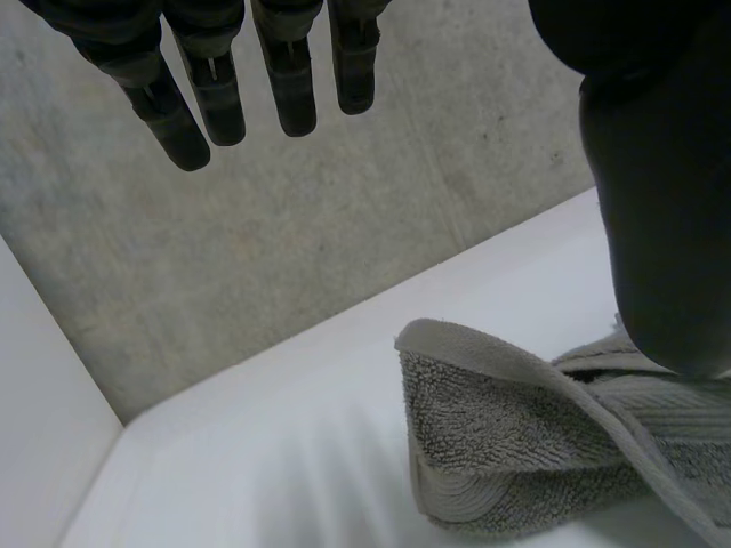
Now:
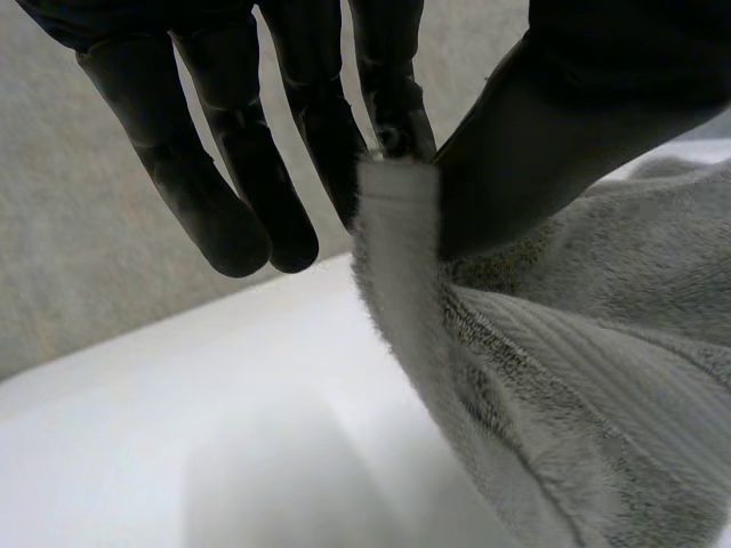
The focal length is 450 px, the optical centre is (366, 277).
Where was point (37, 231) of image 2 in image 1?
[160, 271]
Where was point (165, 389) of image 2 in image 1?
[300, 409]
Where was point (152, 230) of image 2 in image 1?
[259, 259]
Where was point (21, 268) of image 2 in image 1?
[149, 307]
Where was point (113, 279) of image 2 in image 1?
[228, 309]
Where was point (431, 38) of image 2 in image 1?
[507, 36]
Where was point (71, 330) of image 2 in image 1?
[194, 361]
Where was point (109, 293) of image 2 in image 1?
[225, 324]
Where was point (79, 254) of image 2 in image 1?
[197, 288]
